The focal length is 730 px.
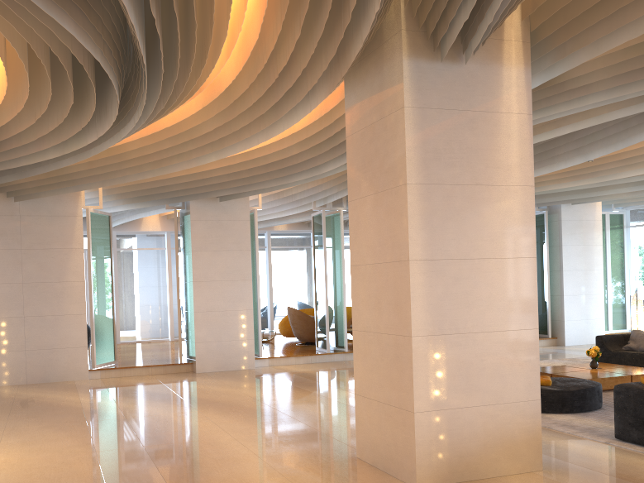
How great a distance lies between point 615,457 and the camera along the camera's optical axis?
263 inches

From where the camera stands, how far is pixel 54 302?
14.3 meters

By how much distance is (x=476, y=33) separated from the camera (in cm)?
579

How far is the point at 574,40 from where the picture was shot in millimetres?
6289

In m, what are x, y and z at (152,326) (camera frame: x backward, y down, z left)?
(-22.11, 2.57, 5.14)

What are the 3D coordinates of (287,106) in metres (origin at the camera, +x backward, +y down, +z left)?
(-8.06, -1.45, 0.38)

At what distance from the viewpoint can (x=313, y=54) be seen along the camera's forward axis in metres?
7.02

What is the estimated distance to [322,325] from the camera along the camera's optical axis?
54.6 feet

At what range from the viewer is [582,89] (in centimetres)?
780

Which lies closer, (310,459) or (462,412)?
(462,412)

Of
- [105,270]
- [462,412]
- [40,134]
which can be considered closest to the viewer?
[462,412]

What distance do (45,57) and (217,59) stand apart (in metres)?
1.57

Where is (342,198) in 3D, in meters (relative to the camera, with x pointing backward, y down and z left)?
(-16.79, -0.98, -0.47)

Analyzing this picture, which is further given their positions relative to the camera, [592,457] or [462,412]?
[592,457]

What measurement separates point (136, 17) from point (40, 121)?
4.49m

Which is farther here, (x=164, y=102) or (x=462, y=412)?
(x=164, y=102)

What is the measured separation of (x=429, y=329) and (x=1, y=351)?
10606mm

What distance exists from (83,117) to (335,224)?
29.4 feet

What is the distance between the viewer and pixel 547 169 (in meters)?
12.7

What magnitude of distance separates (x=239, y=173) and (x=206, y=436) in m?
6.02

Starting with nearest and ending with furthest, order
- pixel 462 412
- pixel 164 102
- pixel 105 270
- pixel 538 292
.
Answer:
pixel 462 412, pixel 164 102, pixel 105 270, pixel 538 292

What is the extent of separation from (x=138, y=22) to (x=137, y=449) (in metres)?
4.50

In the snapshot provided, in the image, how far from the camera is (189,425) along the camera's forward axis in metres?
9.06
